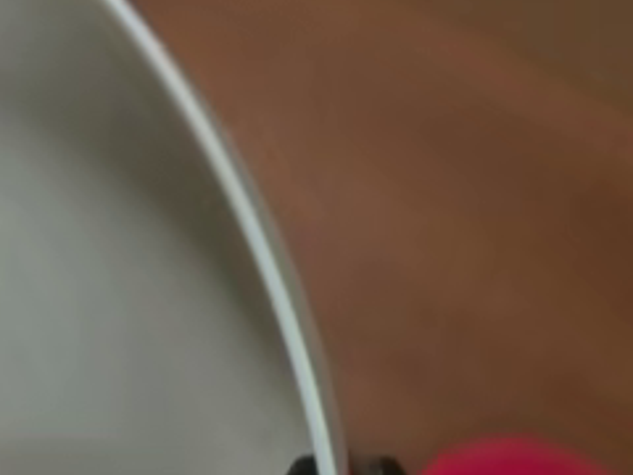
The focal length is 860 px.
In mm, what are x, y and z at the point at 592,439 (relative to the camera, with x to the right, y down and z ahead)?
(116, 84, 360)

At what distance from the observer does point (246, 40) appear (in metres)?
0.51

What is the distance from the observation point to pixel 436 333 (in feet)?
1.27

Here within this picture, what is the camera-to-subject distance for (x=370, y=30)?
0.54 meters

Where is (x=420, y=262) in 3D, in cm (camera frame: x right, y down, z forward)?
(5.1, 1.1, 41.3)

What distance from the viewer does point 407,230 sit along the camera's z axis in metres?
0.43

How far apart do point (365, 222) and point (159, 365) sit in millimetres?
319

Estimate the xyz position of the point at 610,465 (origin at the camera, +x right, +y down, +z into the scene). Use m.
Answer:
(0.121, 0.093, 0.353)

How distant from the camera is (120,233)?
111 mm

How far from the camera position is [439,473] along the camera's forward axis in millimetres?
331

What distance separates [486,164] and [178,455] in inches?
14.91

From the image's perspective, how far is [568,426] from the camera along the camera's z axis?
0.36 metres

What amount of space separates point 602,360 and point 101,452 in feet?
1.04

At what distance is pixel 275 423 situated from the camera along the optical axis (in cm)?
10.4

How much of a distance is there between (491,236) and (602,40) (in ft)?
0.48

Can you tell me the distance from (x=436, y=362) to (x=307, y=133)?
153 mm

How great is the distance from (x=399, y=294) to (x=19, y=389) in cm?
28.9

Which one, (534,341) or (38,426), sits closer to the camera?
(38,426)

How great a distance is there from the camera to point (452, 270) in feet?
1.36
